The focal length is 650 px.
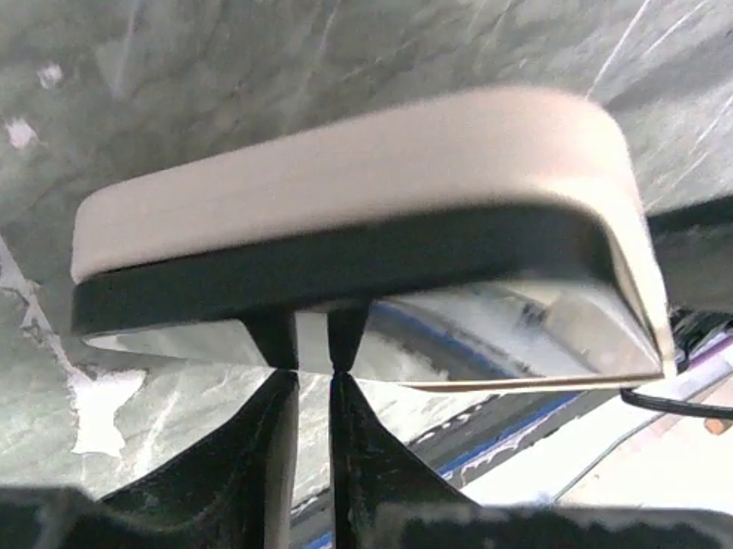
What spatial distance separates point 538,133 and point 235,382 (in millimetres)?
111

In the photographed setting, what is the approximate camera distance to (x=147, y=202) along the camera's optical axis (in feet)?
0.256

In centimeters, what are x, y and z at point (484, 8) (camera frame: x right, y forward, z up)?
(2.0, 11.2, 4.5)

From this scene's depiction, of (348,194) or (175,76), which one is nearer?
(348,194)

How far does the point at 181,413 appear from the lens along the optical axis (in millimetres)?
151

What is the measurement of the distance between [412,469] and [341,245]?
3.8cm

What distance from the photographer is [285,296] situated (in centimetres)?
6.7

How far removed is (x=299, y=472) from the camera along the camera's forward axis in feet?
0.734

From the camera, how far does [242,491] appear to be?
0.077 metres

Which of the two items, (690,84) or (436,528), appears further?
(690,84)

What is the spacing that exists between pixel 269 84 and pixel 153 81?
1.8 centimetres

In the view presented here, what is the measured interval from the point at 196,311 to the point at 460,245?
0.101 ft

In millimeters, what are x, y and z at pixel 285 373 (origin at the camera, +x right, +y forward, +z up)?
(-17, 133, -21)

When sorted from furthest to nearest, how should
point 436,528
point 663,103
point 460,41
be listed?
point 663,103
point 460,41
point 436,528

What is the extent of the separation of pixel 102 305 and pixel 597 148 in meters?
0.059

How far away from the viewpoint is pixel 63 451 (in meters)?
0.135

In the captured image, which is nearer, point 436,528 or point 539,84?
point 436,528

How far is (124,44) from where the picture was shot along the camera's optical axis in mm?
80

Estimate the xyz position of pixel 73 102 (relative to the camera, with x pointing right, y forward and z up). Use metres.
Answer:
(-0.037, 0.081, 0.022)

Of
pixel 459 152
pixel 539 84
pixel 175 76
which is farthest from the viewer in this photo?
pixel 539 84

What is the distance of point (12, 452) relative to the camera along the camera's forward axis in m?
0.125

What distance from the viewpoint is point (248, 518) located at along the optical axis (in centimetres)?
7.5
